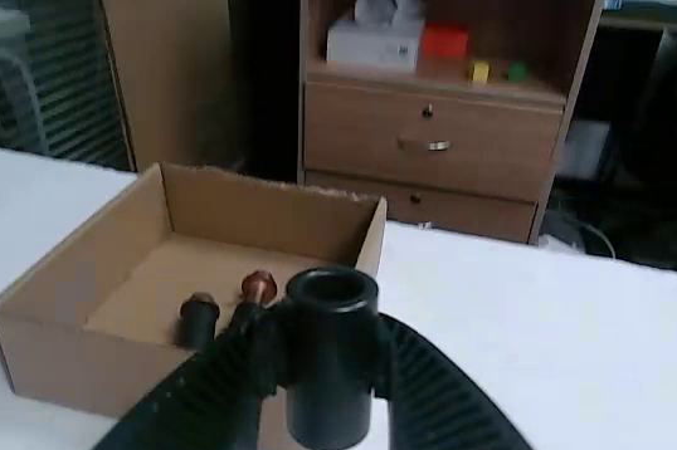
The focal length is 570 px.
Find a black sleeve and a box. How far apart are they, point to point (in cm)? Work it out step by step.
Black sleeve: at (330, 373), depth ~ 12.0 cm
Box: at (61, 303), depth ~ 28.5 cm
Difference across the image ~ 14.0 cm
Depth difference = 28.5 - 12.0 = 16.5 cm
Total distance = sqrt(difference across the image**2 + depth difference**2) = sqrt(14.0**2 + 16.5**2) = 21.6 cm
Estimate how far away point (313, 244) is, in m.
0.366
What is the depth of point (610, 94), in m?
1.713
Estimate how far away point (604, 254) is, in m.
1.722
